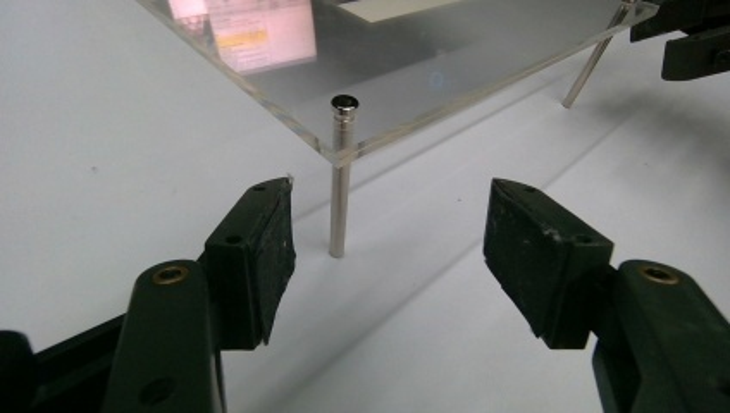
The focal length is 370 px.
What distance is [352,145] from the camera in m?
0.101

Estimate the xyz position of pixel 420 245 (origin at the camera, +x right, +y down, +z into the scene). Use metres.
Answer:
(0.025, 0.017, 0.163)

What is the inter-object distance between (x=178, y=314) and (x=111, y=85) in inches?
6.60

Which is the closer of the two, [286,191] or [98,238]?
[286,191]

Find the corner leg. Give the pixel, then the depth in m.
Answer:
[341, 176], 0.120 m

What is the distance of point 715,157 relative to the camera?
10.62 inches

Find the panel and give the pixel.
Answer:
(448, 52)

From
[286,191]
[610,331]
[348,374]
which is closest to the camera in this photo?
[610,331]

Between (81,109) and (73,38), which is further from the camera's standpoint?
(73,38)

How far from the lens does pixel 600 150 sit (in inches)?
9.47

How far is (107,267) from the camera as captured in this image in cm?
12.7

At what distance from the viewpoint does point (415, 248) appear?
0.528ft

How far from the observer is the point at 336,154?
99 mm

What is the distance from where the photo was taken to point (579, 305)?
0.074 meters

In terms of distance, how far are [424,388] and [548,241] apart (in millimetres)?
78

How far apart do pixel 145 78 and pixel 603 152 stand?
27.2 cm

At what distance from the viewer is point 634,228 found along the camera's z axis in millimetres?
202

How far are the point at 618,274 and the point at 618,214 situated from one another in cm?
16.7

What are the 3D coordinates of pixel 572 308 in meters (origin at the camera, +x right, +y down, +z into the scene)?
(0.042, 0.021, 0.074)
